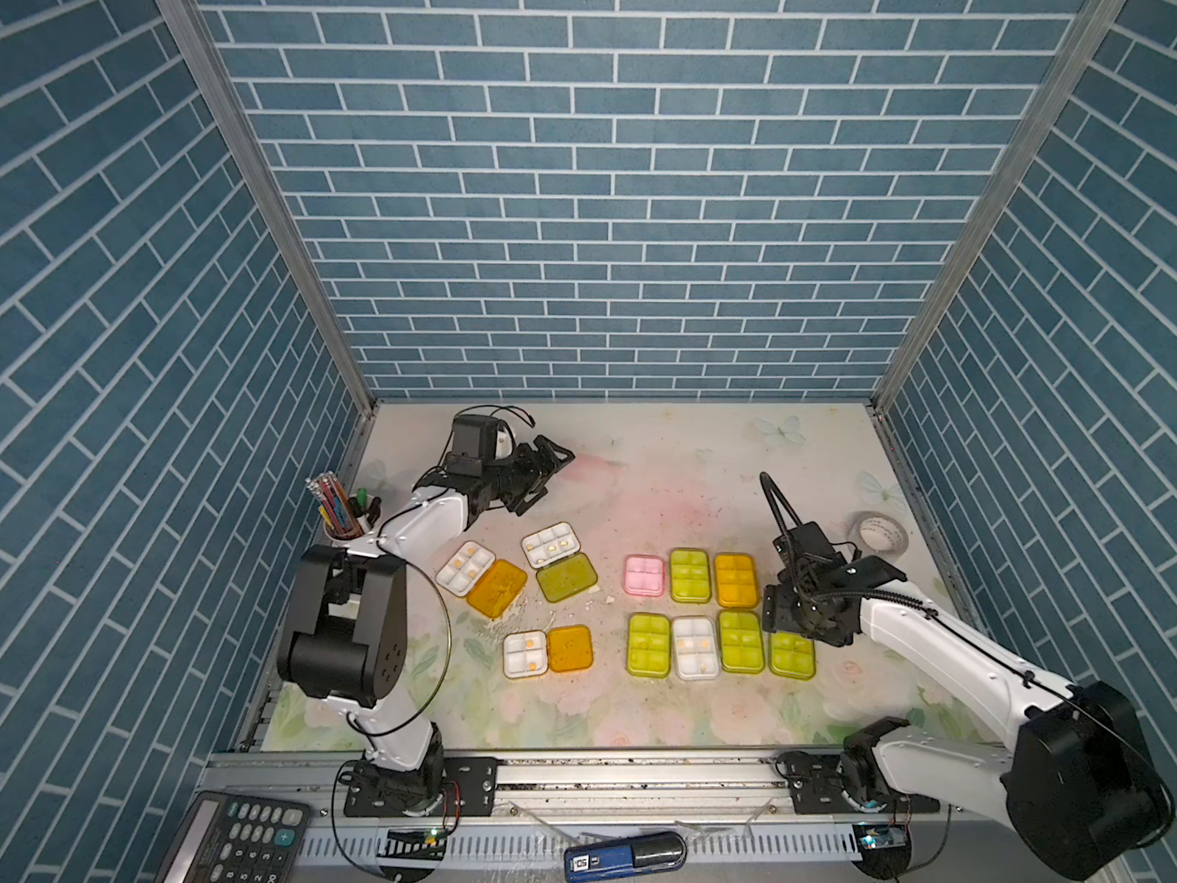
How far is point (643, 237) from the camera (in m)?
0.967
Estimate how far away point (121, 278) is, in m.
0.633
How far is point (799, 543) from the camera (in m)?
0.696
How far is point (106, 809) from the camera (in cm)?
61.0
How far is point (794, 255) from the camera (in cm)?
99.4
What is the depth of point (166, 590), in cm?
69.5
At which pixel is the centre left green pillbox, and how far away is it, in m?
(563, 569), 0.972 m
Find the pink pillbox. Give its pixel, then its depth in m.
(642, 576), 0.949 m
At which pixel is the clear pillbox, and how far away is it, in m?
(694, 639), 0.880 m
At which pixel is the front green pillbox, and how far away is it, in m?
(649, 633), 0.882 m
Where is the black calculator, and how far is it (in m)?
(218, 824), 0.702 m
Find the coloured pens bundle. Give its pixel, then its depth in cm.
(346, 515), 89.5 cm
